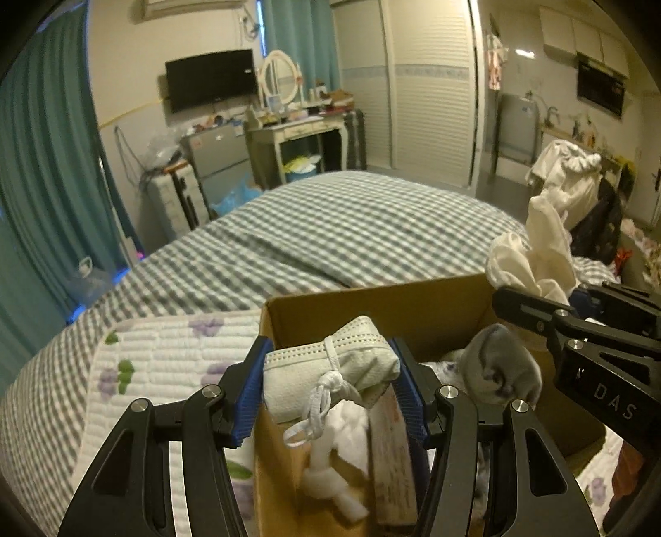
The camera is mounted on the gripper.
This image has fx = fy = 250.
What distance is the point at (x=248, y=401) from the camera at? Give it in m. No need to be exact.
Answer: 0.08 metres
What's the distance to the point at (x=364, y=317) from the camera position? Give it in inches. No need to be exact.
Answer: 4 inches
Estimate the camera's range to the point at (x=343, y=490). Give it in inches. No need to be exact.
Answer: 5 inches
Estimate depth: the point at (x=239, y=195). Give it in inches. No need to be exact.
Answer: 54 inches
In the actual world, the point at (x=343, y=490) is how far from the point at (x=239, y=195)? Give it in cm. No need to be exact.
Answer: 148 centimetres
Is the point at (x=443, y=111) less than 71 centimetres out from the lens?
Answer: No
